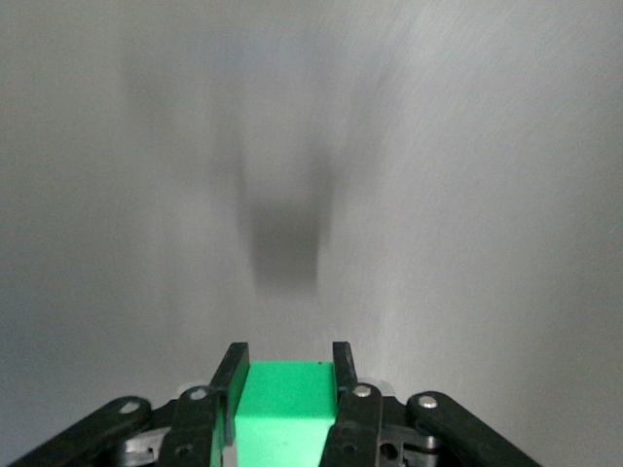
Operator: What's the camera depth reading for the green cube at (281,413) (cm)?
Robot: 12.6 centimetres
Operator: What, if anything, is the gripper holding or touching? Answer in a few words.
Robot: A green block
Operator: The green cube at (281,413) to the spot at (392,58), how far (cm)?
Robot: 16.6 centimetres
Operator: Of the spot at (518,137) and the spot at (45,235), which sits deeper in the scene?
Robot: The spot at (45,235)
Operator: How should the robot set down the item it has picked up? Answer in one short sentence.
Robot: Lower it gently until it rests flat on the surface, then open the fingers.
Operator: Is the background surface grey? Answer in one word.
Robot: Yes
